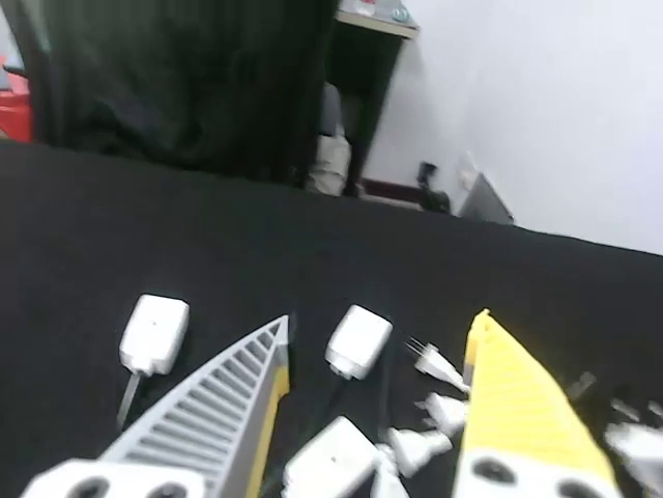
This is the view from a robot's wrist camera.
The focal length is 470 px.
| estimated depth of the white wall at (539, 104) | 105.6 cm. |
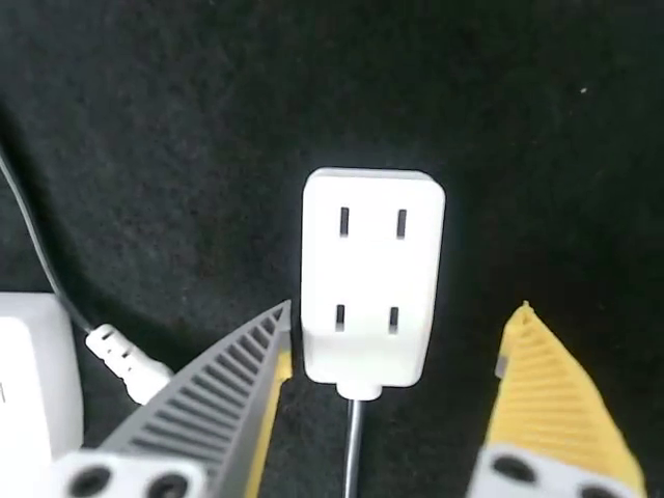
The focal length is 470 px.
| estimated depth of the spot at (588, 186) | 11.8 cm. |
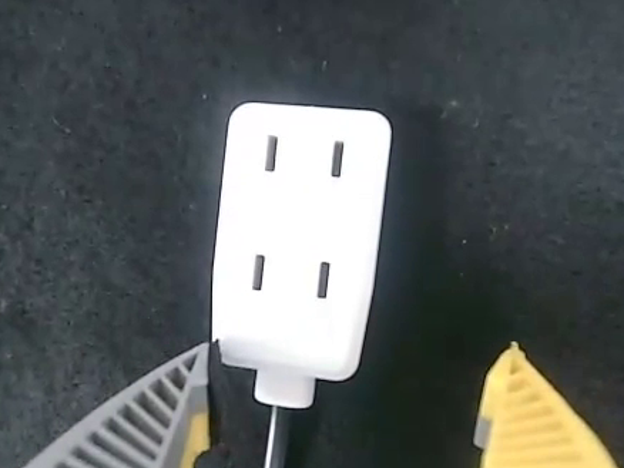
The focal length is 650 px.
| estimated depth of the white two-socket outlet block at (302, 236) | 11.8 cm. |
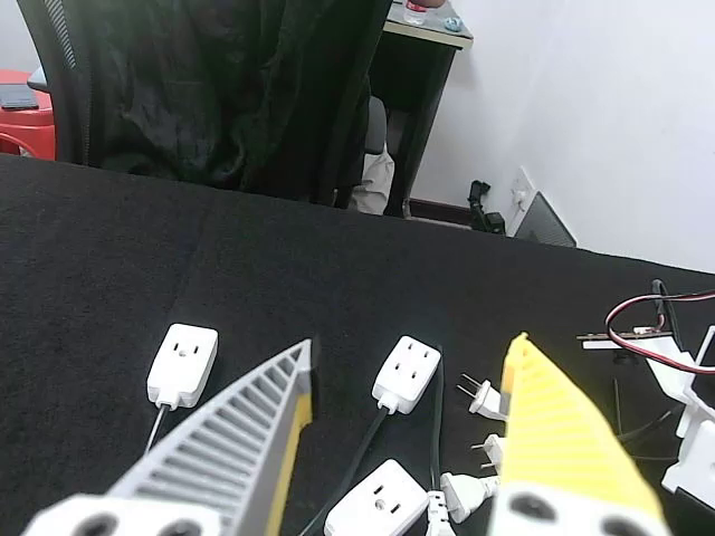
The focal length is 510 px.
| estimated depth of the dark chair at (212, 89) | 56.1 cm. |
